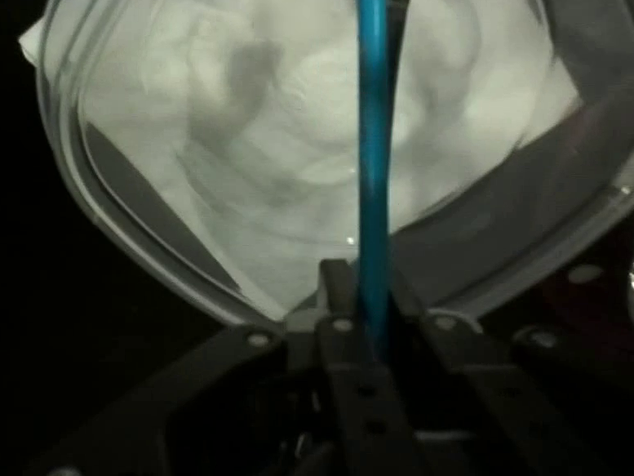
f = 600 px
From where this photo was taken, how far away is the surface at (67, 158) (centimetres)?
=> 16.5 centimetres.
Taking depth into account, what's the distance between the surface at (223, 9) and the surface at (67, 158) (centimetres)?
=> 9.8 centimetres.
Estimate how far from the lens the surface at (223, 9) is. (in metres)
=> 0.228 metres.
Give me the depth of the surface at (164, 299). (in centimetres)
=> 30.7 centimetres.
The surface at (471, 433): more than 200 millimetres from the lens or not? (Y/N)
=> N.
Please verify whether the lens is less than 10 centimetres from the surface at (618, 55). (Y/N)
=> N.
